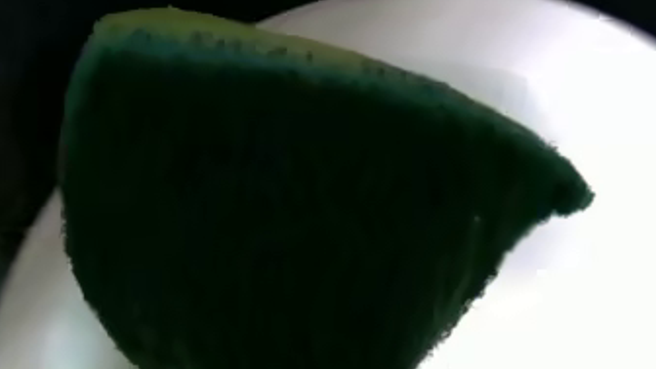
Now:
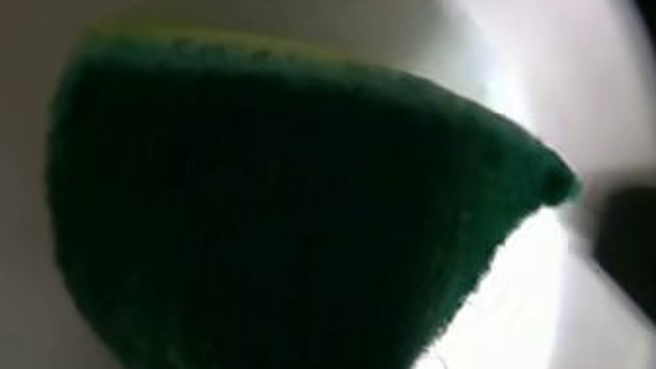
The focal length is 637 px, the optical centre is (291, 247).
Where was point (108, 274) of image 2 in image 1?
on the gripper
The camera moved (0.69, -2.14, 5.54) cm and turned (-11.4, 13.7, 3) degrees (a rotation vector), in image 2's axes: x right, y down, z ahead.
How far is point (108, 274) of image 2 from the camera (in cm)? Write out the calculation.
Match in image 1: it moves with the camera, so can't triangulate
Estimated depth: about 8.2 cm
